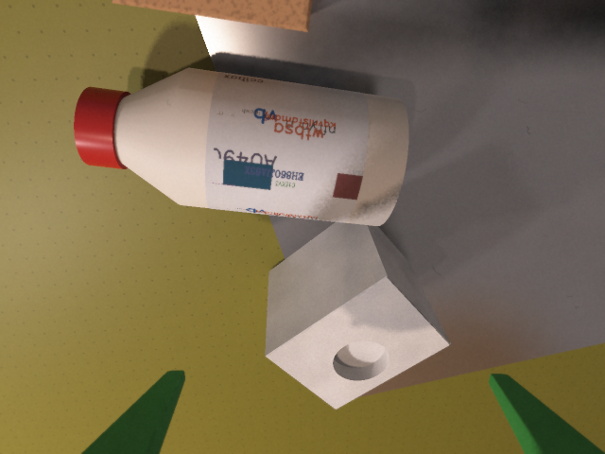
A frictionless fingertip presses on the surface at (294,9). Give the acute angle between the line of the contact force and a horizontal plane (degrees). 90°
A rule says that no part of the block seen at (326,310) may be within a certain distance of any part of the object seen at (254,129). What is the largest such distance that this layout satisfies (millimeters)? 6 mm
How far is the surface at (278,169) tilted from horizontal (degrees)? 3°
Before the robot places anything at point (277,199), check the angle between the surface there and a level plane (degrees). 23°
